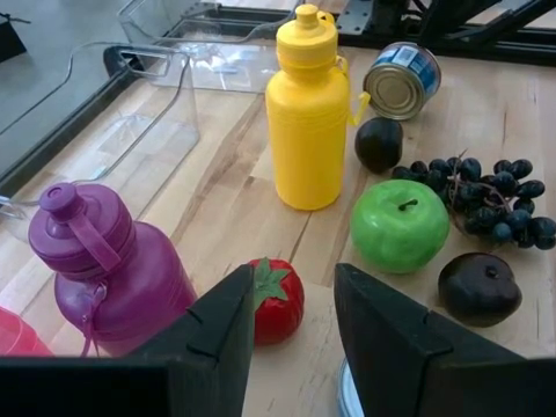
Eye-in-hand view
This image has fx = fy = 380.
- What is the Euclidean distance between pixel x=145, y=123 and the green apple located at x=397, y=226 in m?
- 0.389 metres
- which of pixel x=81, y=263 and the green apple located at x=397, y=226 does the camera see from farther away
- the green apple located at x=397, y=226
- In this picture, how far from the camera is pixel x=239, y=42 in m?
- 0.658 metres
